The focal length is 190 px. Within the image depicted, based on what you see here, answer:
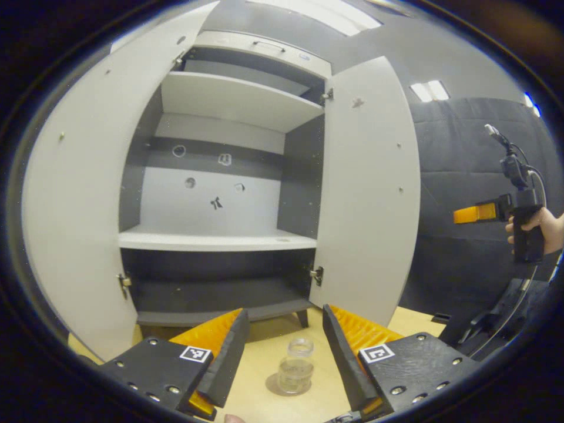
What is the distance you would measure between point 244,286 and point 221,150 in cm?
55.7

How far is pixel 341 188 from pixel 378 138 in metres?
0.17

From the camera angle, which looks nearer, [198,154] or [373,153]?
[373,153]

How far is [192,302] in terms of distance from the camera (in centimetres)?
43.2

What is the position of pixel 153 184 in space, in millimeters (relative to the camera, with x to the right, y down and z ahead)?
(-434, -108, 523)

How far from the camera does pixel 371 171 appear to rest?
1.206 feet

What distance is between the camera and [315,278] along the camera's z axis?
1.661 ft

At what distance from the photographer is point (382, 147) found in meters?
0.34

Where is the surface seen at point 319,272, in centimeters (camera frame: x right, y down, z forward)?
(10.6, 19.5, 49.2)

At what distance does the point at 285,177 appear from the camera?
2.375 feet

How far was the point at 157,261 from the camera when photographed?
541 millimetres

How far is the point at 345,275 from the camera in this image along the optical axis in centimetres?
41.2

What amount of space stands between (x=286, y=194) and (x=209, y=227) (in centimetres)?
31.8

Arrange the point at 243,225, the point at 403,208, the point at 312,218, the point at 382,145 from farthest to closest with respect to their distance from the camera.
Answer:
the point at 243,225 → the point at 312,218 → the point at 382,145 → the point at 403,208

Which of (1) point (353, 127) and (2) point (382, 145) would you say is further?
(1) point (353, 127)

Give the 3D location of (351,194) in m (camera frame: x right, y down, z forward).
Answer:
(0.162, -0.045, 0.420)

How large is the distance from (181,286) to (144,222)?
10.79 inches

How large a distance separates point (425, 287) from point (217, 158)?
1.43m

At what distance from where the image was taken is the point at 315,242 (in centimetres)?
51.7

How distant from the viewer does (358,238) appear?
0.39m

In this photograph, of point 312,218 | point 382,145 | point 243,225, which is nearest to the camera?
point 382,145

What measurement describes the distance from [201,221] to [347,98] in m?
0.65

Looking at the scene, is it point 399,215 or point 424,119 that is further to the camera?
point 424,119
